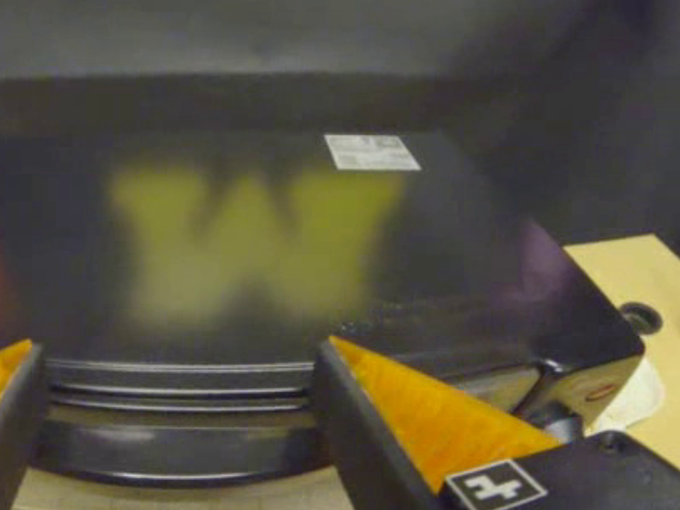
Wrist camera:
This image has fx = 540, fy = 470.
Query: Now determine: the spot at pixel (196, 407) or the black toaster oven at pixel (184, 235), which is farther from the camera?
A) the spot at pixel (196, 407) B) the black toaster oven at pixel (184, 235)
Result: B)
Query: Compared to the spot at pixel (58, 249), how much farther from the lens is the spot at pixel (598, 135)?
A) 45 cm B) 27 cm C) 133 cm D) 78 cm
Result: A)
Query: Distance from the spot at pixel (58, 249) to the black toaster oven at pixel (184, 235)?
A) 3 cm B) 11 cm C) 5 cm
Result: C)
